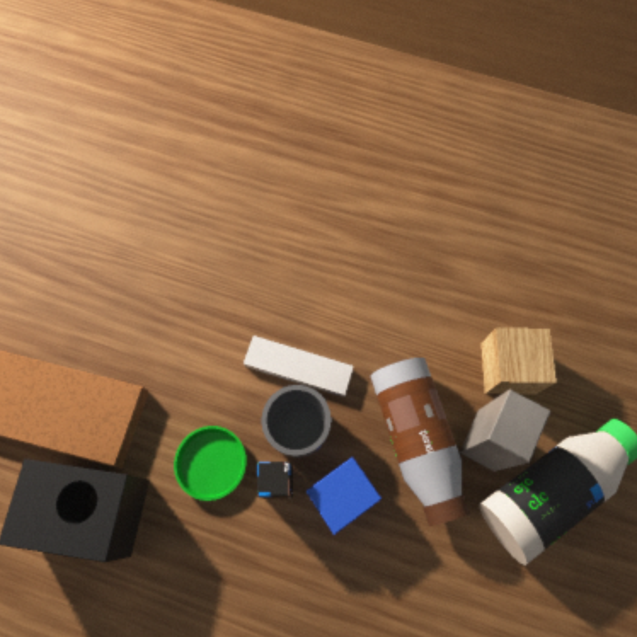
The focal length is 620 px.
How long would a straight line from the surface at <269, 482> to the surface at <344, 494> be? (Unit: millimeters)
53 millimetres

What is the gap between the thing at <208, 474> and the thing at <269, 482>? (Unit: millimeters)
13 millimetres

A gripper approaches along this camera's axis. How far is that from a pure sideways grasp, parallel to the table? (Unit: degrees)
73°

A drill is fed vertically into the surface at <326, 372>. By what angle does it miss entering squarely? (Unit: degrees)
0°

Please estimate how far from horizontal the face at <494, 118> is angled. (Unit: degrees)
0°

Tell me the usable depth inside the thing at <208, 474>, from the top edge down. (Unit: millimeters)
8 millimetres

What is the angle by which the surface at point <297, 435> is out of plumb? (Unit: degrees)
90°

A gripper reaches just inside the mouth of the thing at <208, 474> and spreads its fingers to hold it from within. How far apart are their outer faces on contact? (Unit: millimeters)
49 millimetres

